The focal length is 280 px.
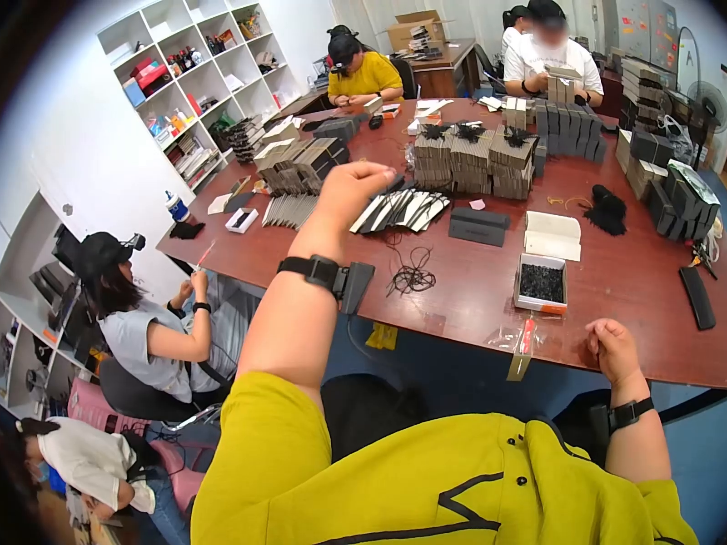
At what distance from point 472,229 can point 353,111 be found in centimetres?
121.0

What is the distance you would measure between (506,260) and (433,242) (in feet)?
0.563

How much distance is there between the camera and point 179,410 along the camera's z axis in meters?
0.844

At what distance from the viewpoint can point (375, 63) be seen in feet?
4.419

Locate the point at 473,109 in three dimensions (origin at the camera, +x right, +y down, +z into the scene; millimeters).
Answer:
(471, -731, 1020)

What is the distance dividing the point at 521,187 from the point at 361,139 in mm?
750

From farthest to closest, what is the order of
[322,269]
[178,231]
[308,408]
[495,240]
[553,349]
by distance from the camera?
[178,231] > [495,240] > [553,349] > [322,269] > [308,408]

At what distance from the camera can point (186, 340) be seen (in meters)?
0.692

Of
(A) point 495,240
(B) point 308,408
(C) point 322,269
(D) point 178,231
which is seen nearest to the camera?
(B) point 308,408

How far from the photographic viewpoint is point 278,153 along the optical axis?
904mm

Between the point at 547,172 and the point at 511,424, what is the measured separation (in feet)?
2.342

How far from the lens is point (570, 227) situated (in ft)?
1.616

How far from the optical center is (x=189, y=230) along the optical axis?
1098mm

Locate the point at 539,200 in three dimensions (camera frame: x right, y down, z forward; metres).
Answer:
(0.453, -0.194, 0.605)

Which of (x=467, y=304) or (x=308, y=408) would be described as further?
(x=467, y=304)

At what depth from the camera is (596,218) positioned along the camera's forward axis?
505 millimetres

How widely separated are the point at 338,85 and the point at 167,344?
1.776 metres

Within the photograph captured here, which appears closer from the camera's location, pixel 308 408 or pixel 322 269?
pixel 308 408

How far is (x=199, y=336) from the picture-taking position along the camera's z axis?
0.724 m

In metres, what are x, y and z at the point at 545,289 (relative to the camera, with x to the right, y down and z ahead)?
(0.349, 0.030, 0.455)

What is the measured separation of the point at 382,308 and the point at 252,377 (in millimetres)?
324

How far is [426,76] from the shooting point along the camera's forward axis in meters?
1.708
